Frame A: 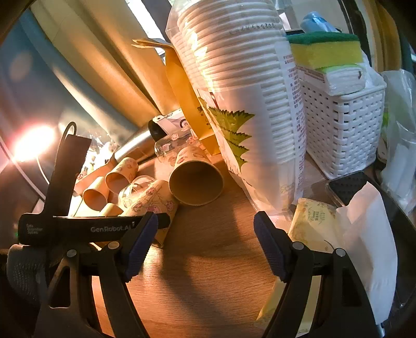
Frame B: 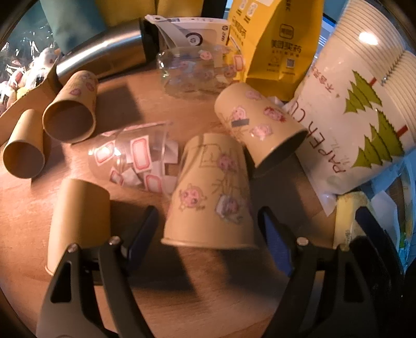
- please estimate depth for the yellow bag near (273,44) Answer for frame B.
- approximately 12.9 cm
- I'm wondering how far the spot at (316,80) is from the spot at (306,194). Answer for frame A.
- approximately 13.1 cm
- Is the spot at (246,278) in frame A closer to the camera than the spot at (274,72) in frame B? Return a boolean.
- true
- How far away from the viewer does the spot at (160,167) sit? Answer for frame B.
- approximately 11.0 cm
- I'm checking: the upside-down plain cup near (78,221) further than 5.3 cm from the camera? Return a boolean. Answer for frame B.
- true
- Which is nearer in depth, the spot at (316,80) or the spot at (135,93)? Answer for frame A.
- the spot at (316,80)
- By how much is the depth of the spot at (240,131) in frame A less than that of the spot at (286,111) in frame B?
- 8.1 cm
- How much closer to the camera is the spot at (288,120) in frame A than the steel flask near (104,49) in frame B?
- 4.6 cm
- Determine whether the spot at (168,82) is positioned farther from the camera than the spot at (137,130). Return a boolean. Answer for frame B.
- true
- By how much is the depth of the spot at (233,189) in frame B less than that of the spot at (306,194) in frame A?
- 7.3 cm
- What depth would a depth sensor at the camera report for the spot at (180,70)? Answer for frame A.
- approximately 21.9 cm
